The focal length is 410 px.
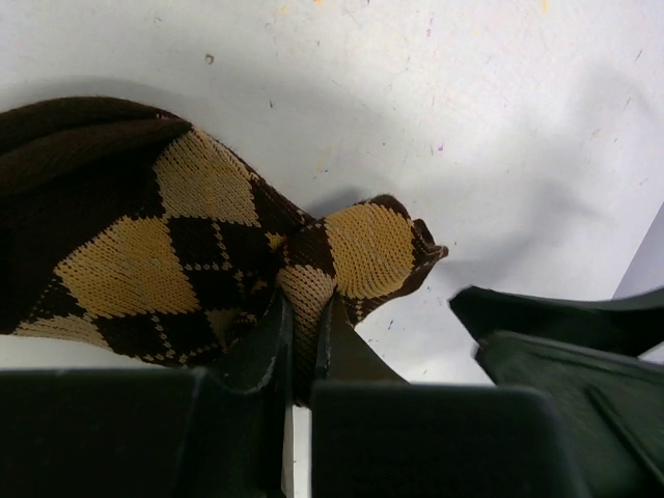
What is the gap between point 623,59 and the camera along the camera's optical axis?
284 mm

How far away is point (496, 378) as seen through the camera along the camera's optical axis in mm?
137

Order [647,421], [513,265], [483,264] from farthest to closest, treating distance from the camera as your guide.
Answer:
[513,265], [483,264], [647,421]

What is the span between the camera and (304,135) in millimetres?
153

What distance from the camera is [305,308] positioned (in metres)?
0.121

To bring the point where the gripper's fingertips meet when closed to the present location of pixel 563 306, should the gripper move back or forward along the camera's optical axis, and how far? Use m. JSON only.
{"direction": "forward", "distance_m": 0.036}

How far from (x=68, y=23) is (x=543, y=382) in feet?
0.562

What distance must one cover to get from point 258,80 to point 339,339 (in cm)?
9.0

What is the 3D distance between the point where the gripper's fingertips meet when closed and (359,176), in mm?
61

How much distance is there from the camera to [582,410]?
13.2 centimetres

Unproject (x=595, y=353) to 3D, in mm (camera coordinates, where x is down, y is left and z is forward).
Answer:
(33, -86, 131)

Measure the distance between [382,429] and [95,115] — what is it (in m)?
0.111

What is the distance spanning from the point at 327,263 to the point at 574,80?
228 millimetres

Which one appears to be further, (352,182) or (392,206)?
(352,182)

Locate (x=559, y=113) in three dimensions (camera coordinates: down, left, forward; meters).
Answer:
(-0.090, -0.149, 0.261)

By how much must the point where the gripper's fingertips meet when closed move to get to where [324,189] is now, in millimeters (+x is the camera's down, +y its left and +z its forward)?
(-44, -3, 19)

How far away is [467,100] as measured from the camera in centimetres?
20.1

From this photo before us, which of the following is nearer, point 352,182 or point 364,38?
point 364,38

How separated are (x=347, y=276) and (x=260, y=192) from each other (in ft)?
0.133

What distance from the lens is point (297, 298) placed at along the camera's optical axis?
128 millimetres

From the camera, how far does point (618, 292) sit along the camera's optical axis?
56.5cm

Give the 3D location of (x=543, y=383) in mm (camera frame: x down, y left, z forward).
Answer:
(44, -70, 133)

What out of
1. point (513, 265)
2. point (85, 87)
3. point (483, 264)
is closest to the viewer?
point (85, 87)

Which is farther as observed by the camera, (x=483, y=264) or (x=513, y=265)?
(x=513, y=265)

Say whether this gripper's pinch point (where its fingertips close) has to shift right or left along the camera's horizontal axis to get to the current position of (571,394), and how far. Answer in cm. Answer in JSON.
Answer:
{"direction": "right", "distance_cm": 8.5}

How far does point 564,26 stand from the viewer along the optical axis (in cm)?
22.6

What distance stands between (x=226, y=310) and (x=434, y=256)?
77 millimetres
